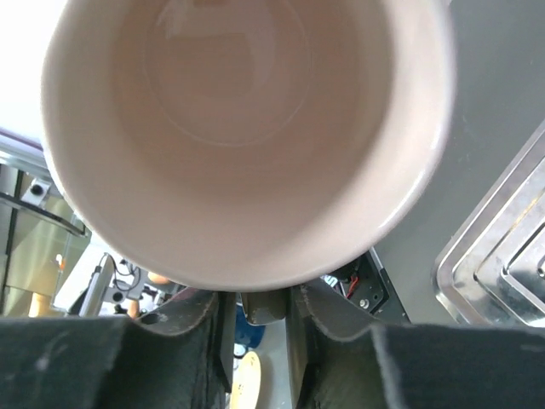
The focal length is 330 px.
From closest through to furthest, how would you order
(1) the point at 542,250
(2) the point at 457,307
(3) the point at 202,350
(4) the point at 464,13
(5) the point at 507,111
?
(3) the point at 202,350, (1) the point at 542,250, (2) the point at 457,307, (5) the point at 507,111, (4) the point at 464,13

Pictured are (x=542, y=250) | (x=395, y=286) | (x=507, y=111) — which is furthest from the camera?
(x=395, y=286)

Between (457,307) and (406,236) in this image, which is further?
(406,236)

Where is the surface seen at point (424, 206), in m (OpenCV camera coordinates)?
(0.210, -0.001, 0.458)

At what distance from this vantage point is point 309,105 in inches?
5.03

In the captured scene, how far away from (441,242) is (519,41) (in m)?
0.27

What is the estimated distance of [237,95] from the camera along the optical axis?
0.13m

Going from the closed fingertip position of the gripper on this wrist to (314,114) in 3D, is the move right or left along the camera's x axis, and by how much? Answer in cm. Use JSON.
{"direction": "right", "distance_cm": 2.0}

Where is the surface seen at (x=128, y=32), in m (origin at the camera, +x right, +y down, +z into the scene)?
(-0.043, -0.052, 0.098)

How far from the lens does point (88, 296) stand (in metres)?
0.61

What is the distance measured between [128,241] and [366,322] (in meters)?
0.06

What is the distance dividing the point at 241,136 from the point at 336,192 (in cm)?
4.9

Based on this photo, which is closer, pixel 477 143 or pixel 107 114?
pixel 107 114

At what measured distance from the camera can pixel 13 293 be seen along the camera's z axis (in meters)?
3.63

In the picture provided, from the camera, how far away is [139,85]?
11.3 centimetres

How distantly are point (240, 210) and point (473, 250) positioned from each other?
0.34 metres

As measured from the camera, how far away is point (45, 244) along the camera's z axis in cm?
372.2

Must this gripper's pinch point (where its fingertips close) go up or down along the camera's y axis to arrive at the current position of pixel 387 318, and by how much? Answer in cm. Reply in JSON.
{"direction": "down", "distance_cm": 12.8}

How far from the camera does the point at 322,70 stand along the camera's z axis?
0.12m

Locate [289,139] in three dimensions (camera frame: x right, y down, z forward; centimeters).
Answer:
(0.7, -2.7, 13.2)

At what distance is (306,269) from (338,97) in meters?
0.06

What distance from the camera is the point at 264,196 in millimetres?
123

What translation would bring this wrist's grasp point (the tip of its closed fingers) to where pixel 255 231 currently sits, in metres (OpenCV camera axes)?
(-0.002, -0.012, -0.038)

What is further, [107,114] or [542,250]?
[542,250]

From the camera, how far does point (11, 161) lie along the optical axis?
715 millimetres

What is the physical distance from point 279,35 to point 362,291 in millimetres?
448

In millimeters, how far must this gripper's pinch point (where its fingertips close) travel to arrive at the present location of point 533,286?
284
